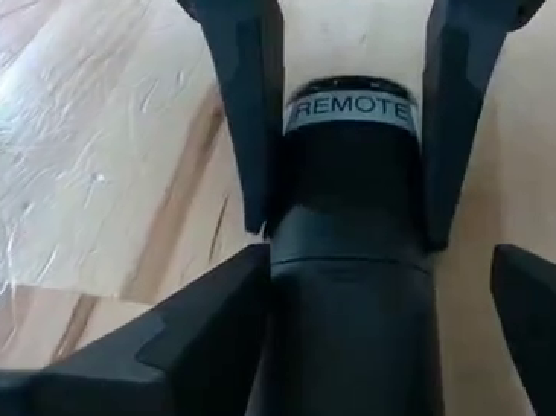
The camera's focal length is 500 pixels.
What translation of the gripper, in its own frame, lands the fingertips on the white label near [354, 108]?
0.5 cm left / 2.8 cm up / 3.3 cm forward

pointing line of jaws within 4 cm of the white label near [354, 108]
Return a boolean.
true

